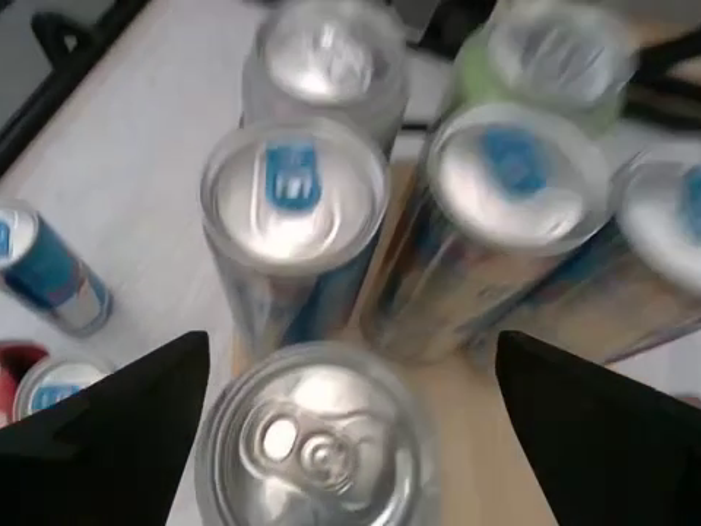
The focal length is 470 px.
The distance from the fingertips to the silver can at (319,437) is 2.3 centimeters.
